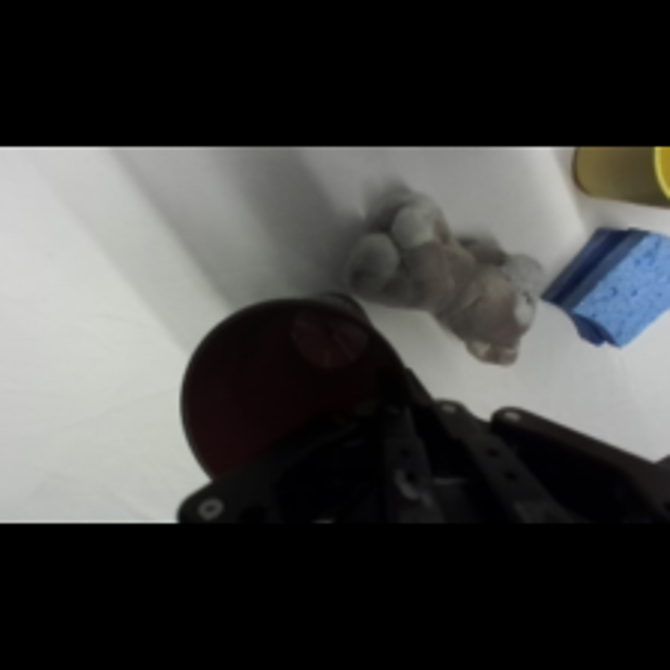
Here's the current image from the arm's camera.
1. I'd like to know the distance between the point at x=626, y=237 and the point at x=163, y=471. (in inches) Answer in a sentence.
Measured in 3D, the distance from the point at x=626, y=237 to the point at x=163, y=471 is 16 inches.
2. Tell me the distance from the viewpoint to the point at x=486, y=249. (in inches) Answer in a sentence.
The point at x=486, y=249 has a depth from the camera of 9 inches.
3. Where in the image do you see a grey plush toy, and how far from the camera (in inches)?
x=441, y=276, 9 inches
